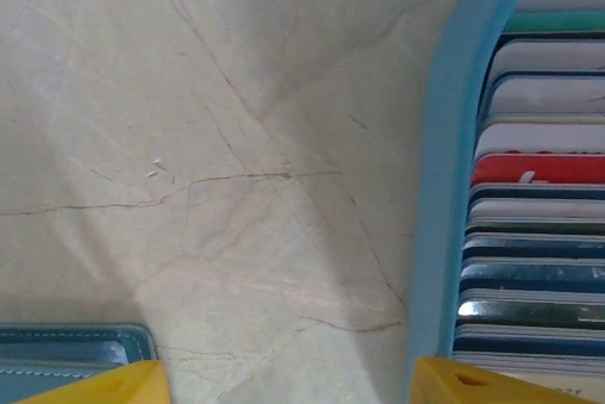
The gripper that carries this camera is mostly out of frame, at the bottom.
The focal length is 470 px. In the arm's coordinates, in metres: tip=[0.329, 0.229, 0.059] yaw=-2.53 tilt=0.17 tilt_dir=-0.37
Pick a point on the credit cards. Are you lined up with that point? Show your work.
Credit cards: at (573, 219)
Spot straight below the gripper: (302, 280)
Gap right in the picture ≈ 0.056 m
Gap up in the picture ≈ 0.031 m
Picture right, in the arm's axes = (cos(yaw), sin(yaw)) = (cos(-2.53), sin(-2.53)) = (-0.819, -0.574)
Picture up, in the arm's axes = (-sin(yaw), cos(yaw)) = (0.574, -0.819)
Move = gap right × picture right + gap up × picture up = 0.056 × (-0.819, -0.574) + 0.031 × (0.574, -0.819) = (-0.028, -0.058) m
New position = tip + move = (0.329, 0.229) + (-0.028, -0.058) = (0.301, 0.171) m
Length of the move = √((-0.028)² + (-0.058)²) = 0.064 m
Lined up (within 0.02 m)? 0.064 ≥ 0.02, so no
